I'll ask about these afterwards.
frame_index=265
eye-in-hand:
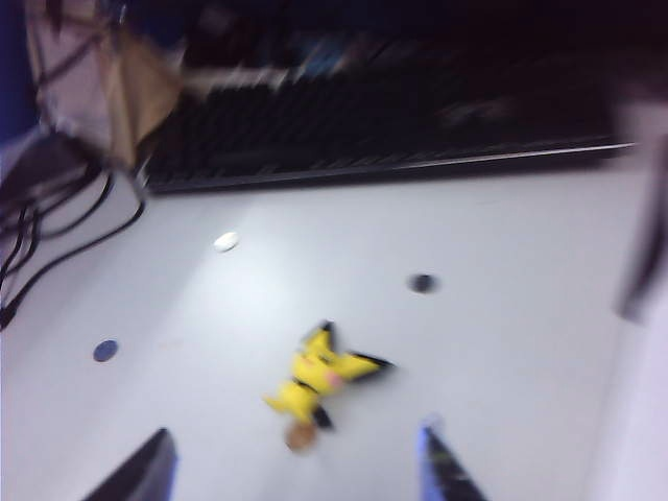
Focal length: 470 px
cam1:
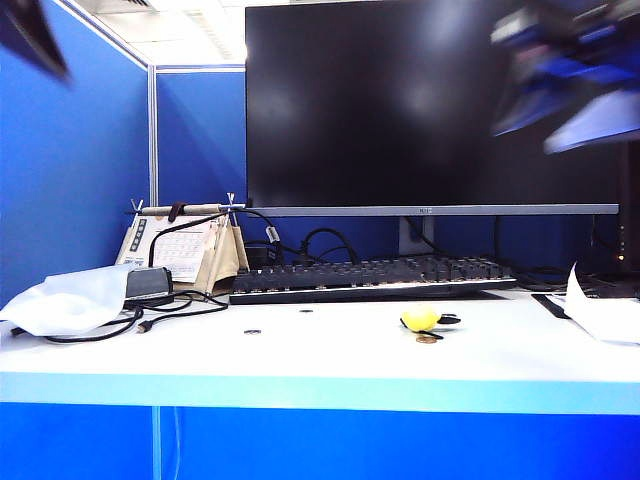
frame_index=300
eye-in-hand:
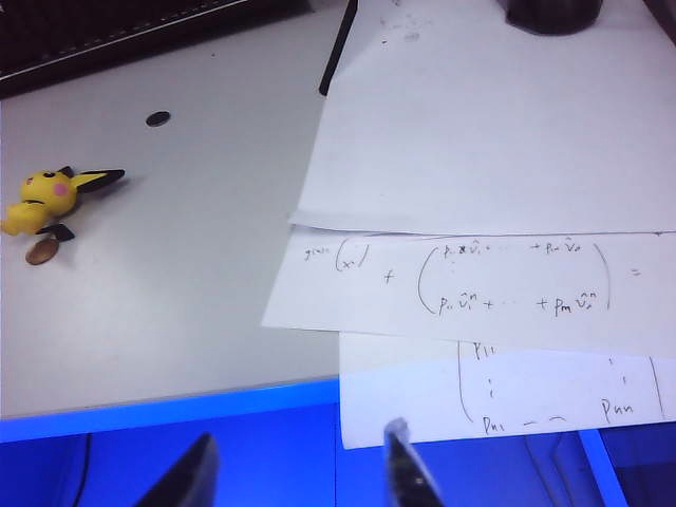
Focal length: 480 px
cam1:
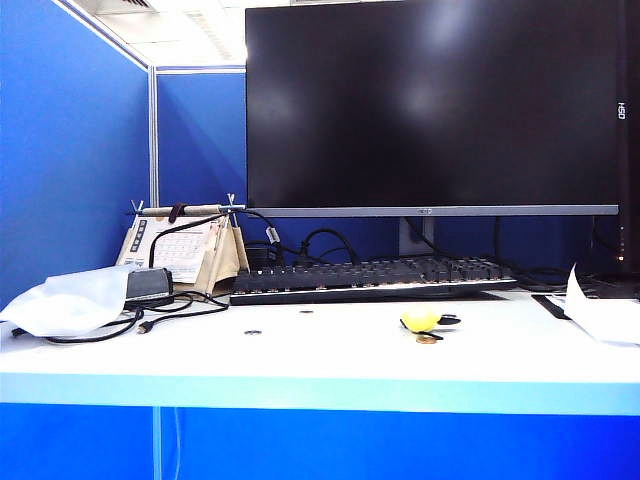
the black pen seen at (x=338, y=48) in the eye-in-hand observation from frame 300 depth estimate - 0.40 m
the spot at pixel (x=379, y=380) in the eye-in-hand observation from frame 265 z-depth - 0.31 m
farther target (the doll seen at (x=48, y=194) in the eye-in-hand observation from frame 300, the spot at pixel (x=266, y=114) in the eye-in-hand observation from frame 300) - the spot at pixel (x=266, y=114) in the eye-in-hand observation from frame 300
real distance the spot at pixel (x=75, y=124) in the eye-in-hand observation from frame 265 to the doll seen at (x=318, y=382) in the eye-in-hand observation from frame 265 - 0.44 m
